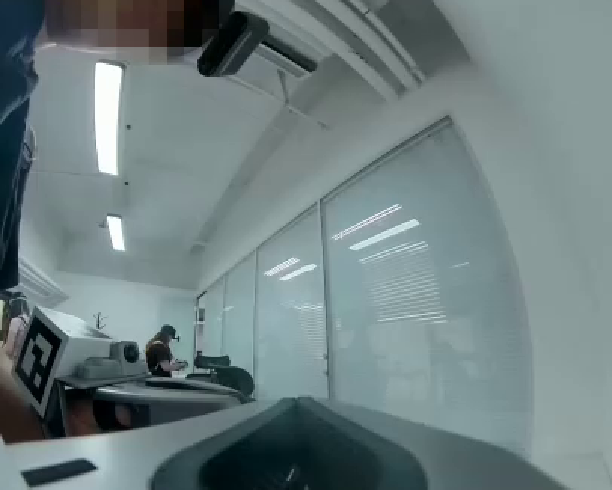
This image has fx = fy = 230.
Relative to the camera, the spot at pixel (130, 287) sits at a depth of 12.6 ft.
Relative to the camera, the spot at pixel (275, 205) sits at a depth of 8.5 ft.
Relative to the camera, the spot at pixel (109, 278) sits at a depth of 12.1 ft.
